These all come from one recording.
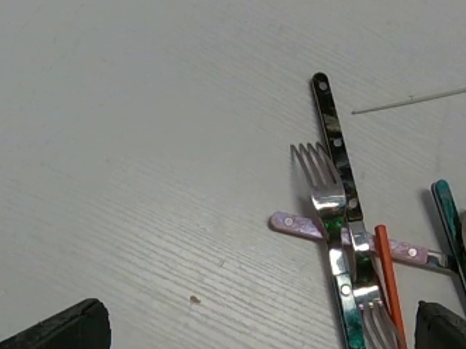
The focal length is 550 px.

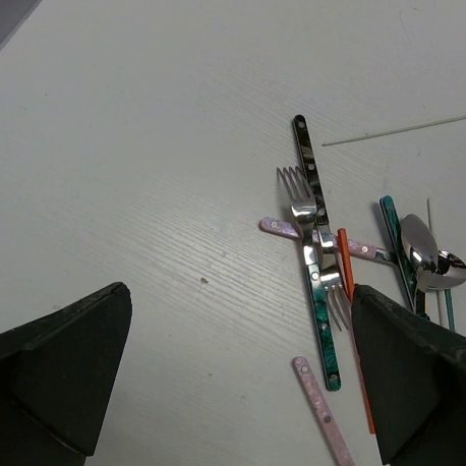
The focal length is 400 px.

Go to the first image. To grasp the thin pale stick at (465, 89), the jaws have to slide right.
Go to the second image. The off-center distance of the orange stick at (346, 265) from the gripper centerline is 90 millimeters right.
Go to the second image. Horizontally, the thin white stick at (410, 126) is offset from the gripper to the right.
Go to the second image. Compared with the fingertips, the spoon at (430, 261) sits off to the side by 174 millimeters right.
